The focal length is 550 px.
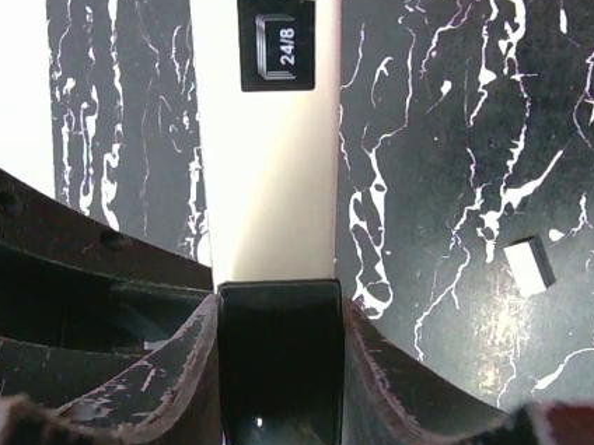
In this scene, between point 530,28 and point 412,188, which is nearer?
point 530,28

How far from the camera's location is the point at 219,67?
11.3cm

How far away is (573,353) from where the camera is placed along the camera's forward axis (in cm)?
26.1

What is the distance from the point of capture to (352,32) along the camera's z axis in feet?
1.020

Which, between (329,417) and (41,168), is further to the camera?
(41,168)

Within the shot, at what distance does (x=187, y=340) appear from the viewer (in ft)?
0.357

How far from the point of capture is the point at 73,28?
490 mm

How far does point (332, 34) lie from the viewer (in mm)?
115

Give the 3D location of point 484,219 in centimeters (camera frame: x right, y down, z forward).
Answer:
(9.5, -0.2, 27.9)

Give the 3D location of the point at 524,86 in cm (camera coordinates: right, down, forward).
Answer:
(10.6, -6.3, 25.7)

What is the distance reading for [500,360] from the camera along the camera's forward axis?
285mm

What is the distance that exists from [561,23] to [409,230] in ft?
0.406

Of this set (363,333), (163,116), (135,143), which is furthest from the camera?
(135,143)

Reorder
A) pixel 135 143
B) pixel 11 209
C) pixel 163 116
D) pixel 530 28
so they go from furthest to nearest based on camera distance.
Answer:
pixel 135 143, pixel 163 116, pixel 530 28, pixel 11 209

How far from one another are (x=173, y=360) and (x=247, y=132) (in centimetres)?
4.9

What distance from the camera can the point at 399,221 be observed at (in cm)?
31.0

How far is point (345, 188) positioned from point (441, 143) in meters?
0.067

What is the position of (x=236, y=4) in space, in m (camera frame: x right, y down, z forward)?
(-0.012, -0.042, 0.106)

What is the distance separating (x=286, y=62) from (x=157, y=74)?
0.339m

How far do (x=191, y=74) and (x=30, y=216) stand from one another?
274 mm

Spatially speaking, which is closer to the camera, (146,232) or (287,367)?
(287,367)

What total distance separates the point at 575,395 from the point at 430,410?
23.0 centimetres

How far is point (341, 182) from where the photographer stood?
1.089 ft
